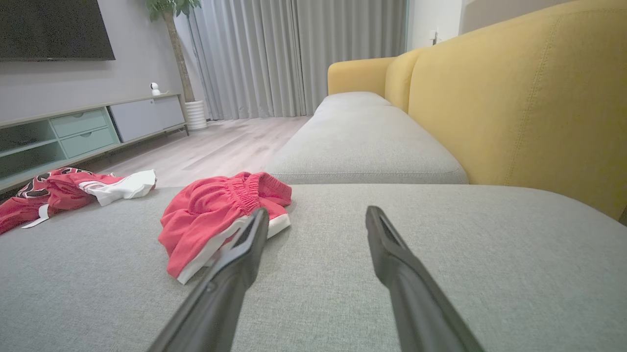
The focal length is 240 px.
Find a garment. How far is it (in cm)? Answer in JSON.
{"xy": [209, 209], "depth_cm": 26.7}
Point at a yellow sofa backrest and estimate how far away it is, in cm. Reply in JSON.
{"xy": [517, 100], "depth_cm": 47.9}
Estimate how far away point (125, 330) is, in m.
0.21
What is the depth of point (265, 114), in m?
3.79
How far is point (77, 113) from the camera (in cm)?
170.9
